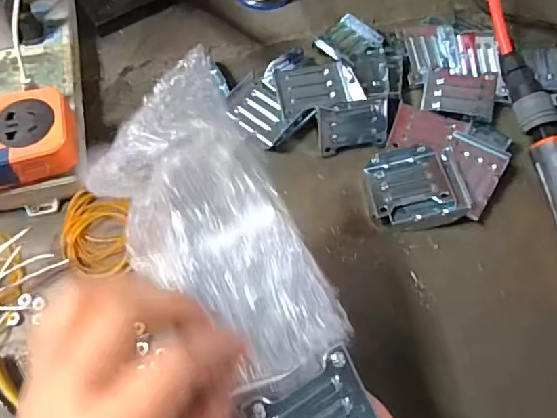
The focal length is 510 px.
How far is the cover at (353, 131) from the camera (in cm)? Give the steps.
Edges: (317, 133), (389, 120)
Physical size ≈ 6.1 cm
Apparent size = √((389 - 317)² + (133 - 120)²) = 73 px
Depth = focal length · physical size / apparent size = 510 · 6.1 / 73 = 42.6 cm
